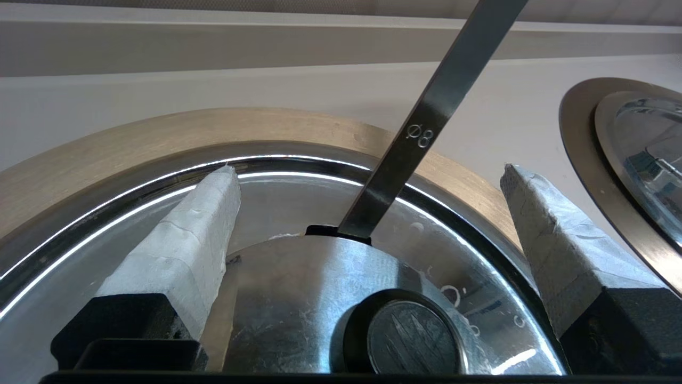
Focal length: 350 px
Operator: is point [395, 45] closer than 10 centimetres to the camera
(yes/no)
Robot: no
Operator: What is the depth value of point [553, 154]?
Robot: ~23.9 centimetres
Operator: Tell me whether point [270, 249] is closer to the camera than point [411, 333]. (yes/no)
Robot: no
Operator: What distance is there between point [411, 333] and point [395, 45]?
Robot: ~21.1 centimetres
